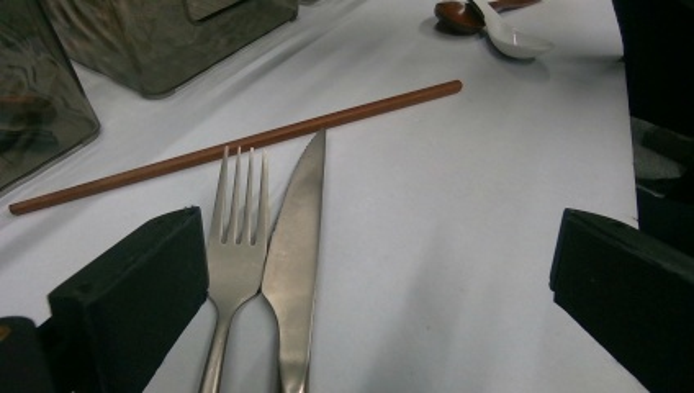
Which of the point at column 290, row 176 and the point at column 549, row 321 is the camera farther from? the point at column 290, row 176
How far away from the viewer does the chopstick at column 244, row 144 sit? 0.183 meters
From the camera's point of view, is the point at column 418, row 328 more than 0.079 meters away? Answer yes or no. yes
